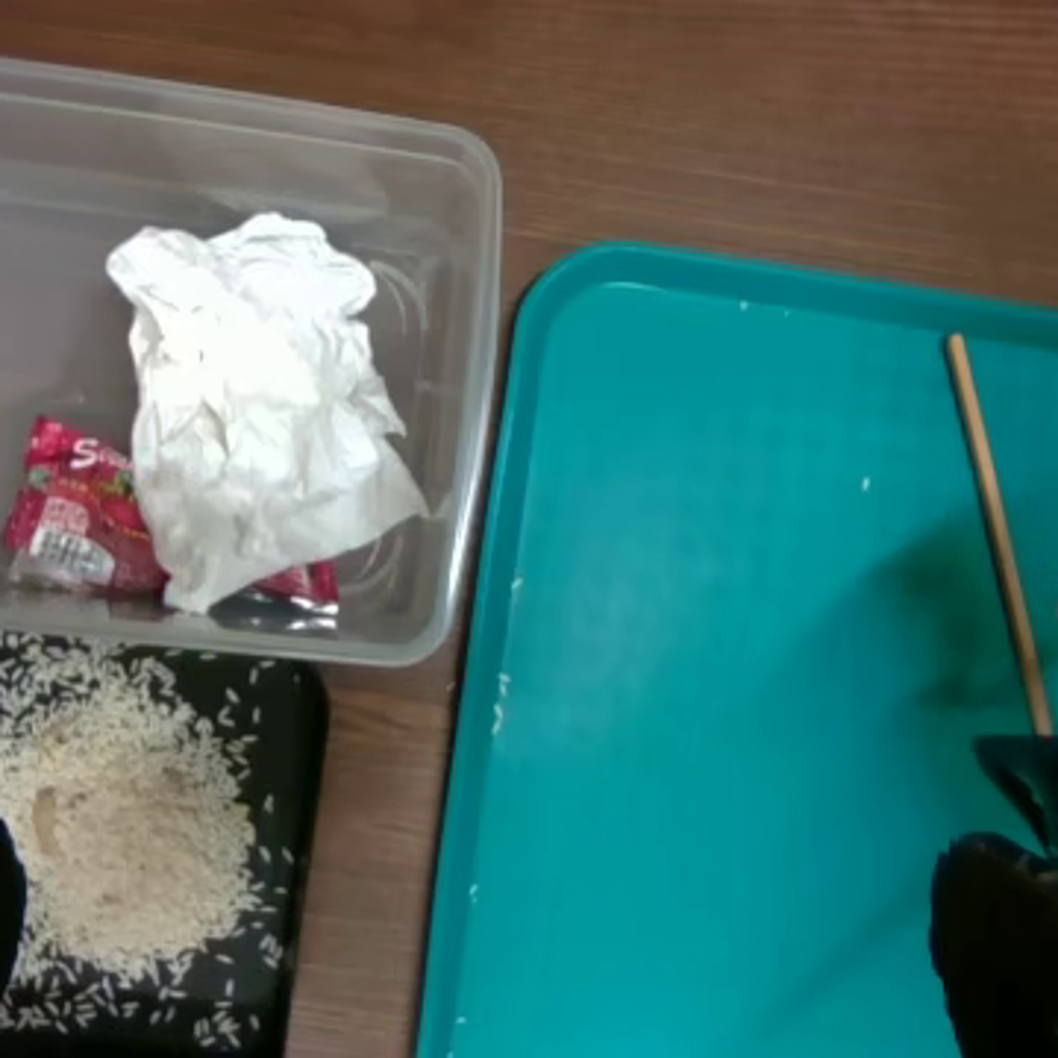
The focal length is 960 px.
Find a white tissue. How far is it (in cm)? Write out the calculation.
Position in the image: (274, 483)
Edge pixels: (222, 237), (294, 564)
Size in pixels = sqrt((294 - 222)^2 + (564 - 237)^2) = 335 px
Actual size: about 13.6 cm
Depth = focal length * actual size / size in pixels = 960 * 13.6 / 335 = 39.0 cm
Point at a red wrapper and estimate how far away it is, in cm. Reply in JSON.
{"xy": [77, 539], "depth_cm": 37.6}
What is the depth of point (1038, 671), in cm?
43.1
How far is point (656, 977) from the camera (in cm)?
41.4
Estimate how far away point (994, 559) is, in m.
0.433
